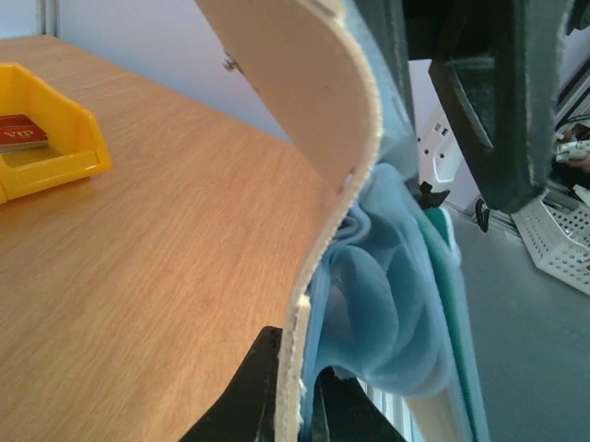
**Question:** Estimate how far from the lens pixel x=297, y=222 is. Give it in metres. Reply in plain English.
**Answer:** The estimated depth of pixel x=297, y=222 from the camera is 0.547 m.

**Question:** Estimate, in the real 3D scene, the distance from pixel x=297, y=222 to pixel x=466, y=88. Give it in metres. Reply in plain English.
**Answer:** The vector from pixel x=297, y=222 to pixel x=466, y=88 has a length of 0.443 m.

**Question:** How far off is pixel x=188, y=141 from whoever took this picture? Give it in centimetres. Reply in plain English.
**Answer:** Pixel x=188, y=141 is at a depth of 61.2 cm.

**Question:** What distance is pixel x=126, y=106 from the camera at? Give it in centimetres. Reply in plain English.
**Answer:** In this image, the depth of pixel x=126, y=106 is roughly 62.9 cm.

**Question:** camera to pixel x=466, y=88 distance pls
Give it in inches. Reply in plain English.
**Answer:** Pixel x=466, y=88 is at a depth of 4.3 in.

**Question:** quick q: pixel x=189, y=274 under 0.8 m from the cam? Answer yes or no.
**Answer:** Yes.

